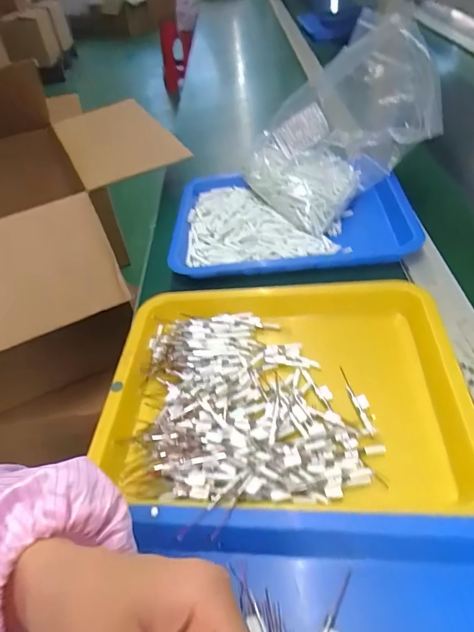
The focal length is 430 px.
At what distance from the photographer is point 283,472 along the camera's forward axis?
0.353 metres

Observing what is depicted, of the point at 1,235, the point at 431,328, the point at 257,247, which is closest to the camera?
the point at 431,328

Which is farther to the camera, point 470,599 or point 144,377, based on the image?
point 144,377

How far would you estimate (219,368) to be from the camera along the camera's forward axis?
0.439 metres

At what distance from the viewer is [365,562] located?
311mm

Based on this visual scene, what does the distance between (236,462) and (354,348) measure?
0.230m

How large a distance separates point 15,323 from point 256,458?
469 mm

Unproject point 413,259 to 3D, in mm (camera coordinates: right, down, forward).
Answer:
(221, -71, 531)

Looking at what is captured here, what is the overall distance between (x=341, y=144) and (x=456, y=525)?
20.37 inches

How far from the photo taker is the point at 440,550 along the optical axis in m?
0.298

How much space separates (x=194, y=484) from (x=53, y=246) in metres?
0.472

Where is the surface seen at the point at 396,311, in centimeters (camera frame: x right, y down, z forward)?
(17.6, -0.5, 47.0)

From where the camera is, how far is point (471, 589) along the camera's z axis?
0.965 ft

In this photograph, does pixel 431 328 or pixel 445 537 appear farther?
pixel 431 328

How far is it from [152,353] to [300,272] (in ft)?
0.721

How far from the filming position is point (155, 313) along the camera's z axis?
49.0 cm

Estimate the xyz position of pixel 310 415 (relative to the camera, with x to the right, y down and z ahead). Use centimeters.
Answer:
(6.7, 9.2, 39.0)

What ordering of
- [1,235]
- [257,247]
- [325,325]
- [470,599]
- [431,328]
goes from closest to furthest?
[470,599]
[431,328]
[325,325]
[257,247]
[1,235]

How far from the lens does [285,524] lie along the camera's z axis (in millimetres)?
312

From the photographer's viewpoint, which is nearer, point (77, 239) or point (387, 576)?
point (387, 576)

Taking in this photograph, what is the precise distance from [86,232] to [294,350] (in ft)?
1.351

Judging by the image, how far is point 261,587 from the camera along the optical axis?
1.011 ft

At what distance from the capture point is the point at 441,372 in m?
0.396
